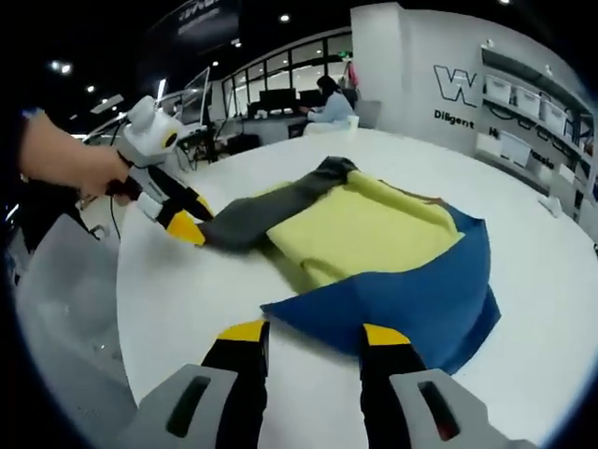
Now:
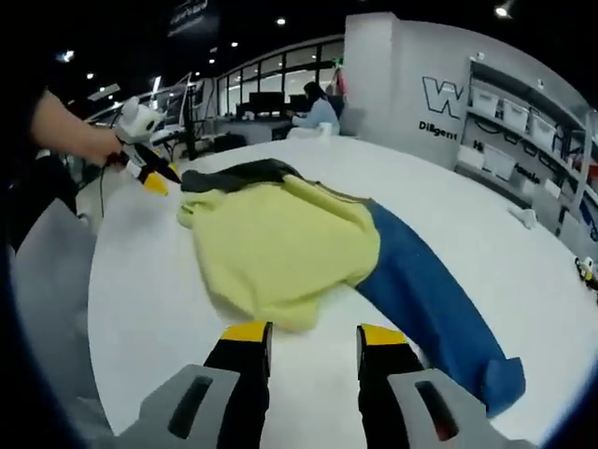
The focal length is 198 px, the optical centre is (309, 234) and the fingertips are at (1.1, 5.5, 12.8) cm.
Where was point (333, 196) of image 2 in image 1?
[409, 198]
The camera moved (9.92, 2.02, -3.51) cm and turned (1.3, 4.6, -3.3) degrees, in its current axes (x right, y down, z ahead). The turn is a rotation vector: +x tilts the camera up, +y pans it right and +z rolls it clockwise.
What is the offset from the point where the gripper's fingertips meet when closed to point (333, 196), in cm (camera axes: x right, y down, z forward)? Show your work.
Same point in image 1: (409, 198)
Lens distortion: too large to triangulate
Depth by eye ≈ 32.8 cm
Right of the camera = (x - centre x) × depth / focal length = (333 - 309) × 32.8 / 198 = 4.0 cm
Down from the camera = (y - centre y) × depth / focal length = (196 - 234) × 32.8 / 198 = -6.3 cm
From the fingertips = (right, down, depth) - fingertips = (4.0, -6.3, 32.8) - (1.1, 5.5, 12.8) = (2.9, -11.8, 20.0) cm
Between the fingers? no
